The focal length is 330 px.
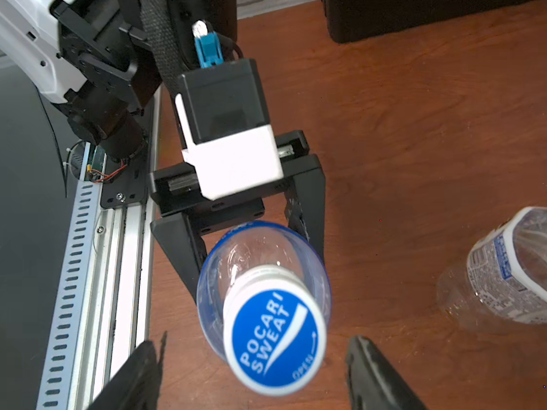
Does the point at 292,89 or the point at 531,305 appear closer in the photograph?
the point at 531,305

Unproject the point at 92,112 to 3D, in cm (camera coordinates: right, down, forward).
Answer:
(-21.8, -10.4, 37.6)

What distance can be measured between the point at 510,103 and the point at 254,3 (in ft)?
1.59

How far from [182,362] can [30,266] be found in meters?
0.27

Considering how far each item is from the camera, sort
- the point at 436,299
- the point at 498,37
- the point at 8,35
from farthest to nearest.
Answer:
1. the point at 498,37
2. the point at 436,299
3. the point at 8,35

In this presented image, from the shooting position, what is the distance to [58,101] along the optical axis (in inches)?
14.41

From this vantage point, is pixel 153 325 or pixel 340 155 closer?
pixel 153 325

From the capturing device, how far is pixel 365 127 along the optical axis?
0.47m

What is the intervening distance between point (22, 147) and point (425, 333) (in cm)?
65.3

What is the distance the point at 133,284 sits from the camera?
0.43 meters

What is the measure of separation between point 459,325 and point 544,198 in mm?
178

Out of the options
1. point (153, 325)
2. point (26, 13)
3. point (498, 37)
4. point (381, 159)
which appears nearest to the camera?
point (26, 13)

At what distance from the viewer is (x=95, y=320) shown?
417 mm

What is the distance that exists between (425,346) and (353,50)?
1.319 ft

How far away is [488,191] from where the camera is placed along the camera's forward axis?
41.0 cm

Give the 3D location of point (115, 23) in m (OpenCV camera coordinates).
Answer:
(-0.111, -0.119, 0.215)

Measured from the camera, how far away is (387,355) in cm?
36.2

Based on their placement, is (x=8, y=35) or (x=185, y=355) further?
(x=185, y=355)

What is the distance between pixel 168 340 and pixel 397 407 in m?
0.38

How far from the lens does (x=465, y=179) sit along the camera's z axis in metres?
0.42

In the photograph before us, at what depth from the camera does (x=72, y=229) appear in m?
0.47

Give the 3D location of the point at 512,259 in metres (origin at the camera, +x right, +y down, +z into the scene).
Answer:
(0.152, 0.031, 0.223)

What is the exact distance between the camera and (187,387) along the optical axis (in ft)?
1.24
